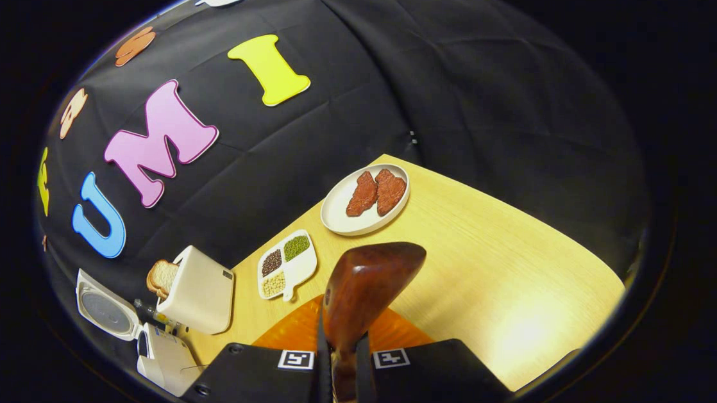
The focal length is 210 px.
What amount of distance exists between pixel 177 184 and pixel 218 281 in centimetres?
35.2

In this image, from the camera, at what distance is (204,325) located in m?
0.26

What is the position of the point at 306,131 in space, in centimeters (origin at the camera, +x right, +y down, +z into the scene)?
(-15.8, -24.8, 59.5)

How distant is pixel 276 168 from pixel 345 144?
0.25 m

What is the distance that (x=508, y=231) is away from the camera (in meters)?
0.23

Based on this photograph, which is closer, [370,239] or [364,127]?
[370,239]

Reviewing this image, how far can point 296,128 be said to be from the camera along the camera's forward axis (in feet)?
1.89

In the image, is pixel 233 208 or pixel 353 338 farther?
pixel 233 208

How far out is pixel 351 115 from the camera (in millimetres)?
648

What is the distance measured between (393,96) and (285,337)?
33.11 inches

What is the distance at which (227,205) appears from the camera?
542 mm

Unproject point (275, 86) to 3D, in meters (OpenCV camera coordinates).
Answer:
(-0.240, -0.398, 0.494)

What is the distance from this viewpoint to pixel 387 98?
691 mm

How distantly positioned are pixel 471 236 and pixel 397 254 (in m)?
0.24

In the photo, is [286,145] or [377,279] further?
[286,145]

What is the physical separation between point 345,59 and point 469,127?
0.51 metres

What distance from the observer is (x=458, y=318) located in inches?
7.07

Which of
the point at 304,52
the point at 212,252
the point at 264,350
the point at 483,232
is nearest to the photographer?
the point at 264,350

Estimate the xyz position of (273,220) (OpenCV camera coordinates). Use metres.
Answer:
(-0.276, 0.071, 0.632)

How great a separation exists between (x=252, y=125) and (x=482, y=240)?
628mm

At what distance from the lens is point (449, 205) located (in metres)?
0.32

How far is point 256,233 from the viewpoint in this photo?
0.61 m

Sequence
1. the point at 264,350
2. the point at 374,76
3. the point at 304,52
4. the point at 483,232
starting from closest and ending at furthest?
1. the point at 264,350
2. the point at 483,232
3. the point at 304,52
4. the point at 374,76
